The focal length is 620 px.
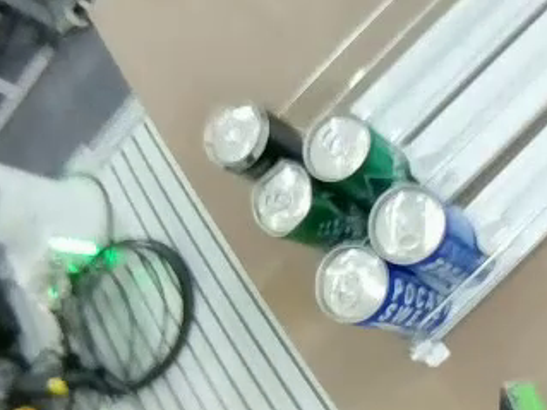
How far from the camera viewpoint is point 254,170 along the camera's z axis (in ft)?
1.570

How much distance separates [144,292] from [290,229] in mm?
509

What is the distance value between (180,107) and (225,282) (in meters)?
0.237

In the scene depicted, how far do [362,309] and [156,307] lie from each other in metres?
0.536

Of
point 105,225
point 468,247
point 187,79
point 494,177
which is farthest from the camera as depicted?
point 105,225

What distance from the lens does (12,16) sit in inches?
118.40

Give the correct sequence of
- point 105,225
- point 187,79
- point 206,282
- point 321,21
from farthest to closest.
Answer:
point 105,225 → point 206,282 → point 187,79 → point 321,21

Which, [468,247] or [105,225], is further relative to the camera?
[105,225]

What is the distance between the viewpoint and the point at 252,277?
2.028 feet

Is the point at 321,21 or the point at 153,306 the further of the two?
the point at 153,306

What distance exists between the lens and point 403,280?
394mm

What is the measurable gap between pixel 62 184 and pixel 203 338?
34.0 cm

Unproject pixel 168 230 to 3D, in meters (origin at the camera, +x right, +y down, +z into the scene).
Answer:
(-0.152, 0.036, 0.895)

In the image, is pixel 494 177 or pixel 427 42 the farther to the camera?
pixel 427 42

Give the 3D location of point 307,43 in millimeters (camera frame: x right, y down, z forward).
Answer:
(33, -171, 648)

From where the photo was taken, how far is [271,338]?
75.5 centimetres

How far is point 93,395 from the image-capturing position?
89.2 centimetres

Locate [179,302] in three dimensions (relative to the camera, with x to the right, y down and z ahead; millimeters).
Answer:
(-132, 133, 847)

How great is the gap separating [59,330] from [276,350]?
0.370 metres

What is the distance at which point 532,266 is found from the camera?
18.34 inches

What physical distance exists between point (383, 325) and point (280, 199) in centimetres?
11.3

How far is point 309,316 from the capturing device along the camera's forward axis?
569 mm

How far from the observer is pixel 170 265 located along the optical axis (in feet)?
2.834
